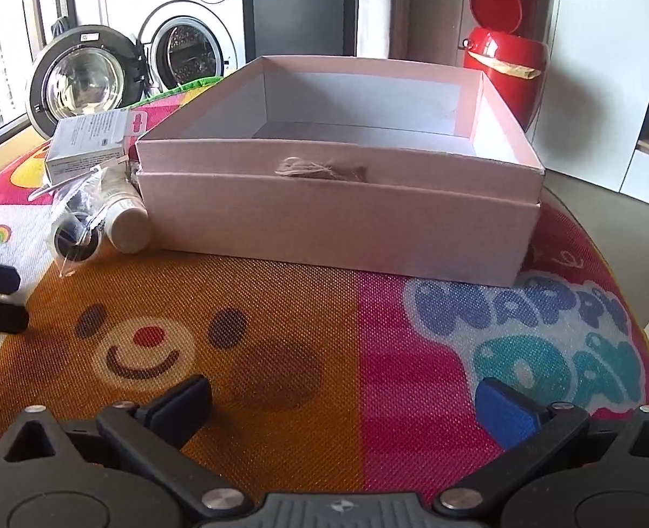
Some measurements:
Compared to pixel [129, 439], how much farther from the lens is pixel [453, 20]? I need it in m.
1.024 meters
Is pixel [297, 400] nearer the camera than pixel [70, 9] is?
yes
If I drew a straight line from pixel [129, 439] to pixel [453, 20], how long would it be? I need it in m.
1.397 meters
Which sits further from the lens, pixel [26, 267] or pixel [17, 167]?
pixel [17, 167]
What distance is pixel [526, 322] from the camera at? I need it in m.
0.182 meters
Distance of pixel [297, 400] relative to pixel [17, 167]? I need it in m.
0.413 meters
